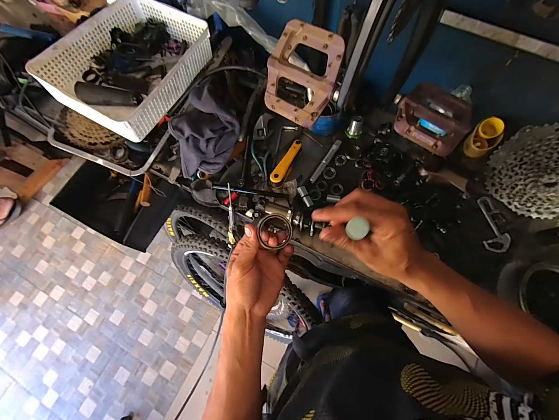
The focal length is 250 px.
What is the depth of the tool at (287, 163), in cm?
62.7
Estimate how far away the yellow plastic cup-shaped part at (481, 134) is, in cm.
56.2
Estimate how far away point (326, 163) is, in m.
0.632
